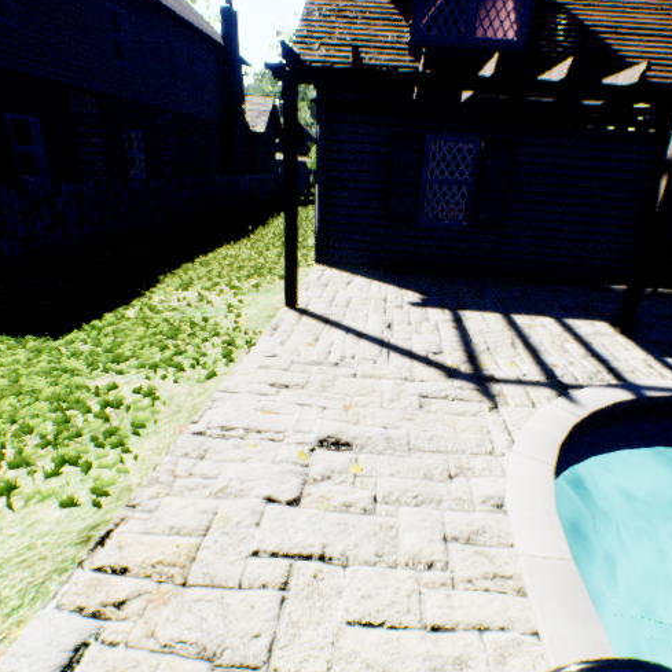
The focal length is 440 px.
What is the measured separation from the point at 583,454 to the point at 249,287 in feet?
16.5

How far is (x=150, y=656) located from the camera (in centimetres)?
191

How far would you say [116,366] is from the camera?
4.59 m

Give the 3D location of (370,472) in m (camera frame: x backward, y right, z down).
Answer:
(-3.07, 0.25, 0.97)

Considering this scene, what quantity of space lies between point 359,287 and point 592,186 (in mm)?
4983

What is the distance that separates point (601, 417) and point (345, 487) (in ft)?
9.38

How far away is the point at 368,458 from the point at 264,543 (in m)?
1.02

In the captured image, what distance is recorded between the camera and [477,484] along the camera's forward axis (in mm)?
2961

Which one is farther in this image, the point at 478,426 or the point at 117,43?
the point at 117,43

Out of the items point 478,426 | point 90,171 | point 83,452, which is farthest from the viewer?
point 90,171

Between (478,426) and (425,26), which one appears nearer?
(478,426)

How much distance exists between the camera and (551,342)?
557cm

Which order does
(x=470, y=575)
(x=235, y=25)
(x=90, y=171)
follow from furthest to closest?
(x=235, y=25)
(x=90, y=171)
(x=470, y=575)

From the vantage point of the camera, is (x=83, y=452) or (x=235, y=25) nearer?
(x=83, y=452)

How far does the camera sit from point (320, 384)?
4.31 metres

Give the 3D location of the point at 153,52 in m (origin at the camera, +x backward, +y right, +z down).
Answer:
(-17.47, -6.71, -10.49)

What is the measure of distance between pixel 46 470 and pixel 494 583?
9.54 feet

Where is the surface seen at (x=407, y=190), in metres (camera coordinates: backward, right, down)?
(-8.69, 1.44, -2.84)

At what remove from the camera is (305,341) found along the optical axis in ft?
17.5

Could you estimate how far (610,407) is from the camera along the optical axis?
13.5 feet

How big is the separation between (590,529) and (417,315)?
351cm

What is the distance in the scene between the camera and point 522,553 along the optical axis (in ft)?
7.74

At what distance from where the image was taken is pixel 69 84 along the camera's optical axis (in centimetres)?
1337
